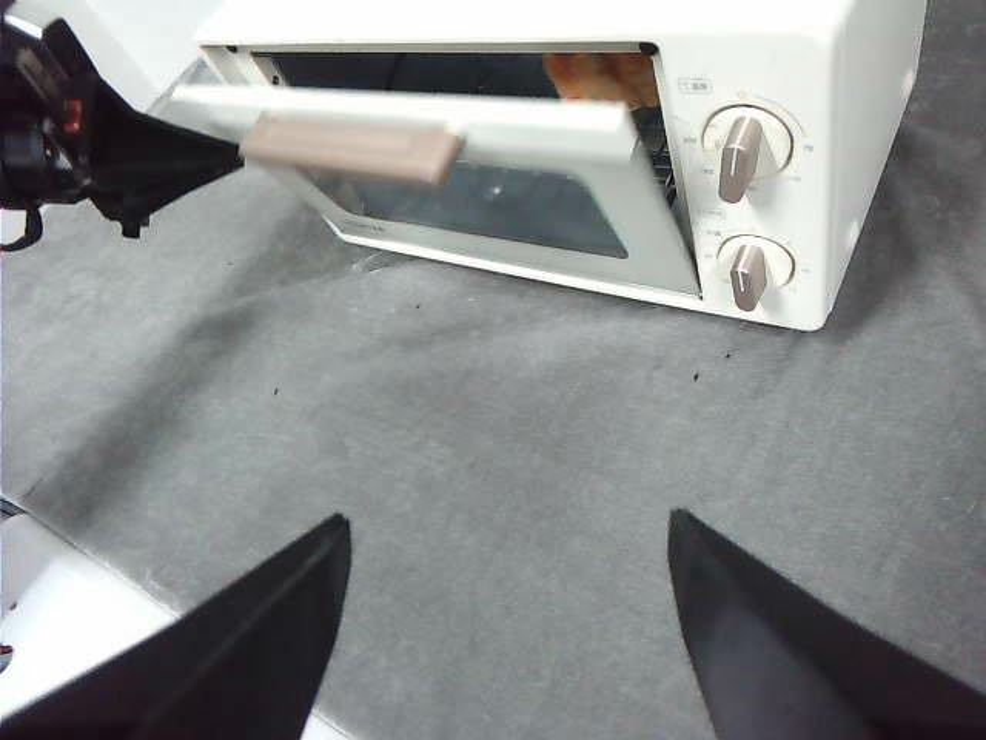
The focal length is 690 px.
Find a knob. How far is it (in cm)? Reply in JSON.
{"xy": [751, 139], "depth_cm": 27.3}
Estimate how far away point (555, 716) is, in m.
0.332
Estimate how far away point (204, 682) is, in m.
0.075
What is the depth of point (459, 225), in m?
0.475
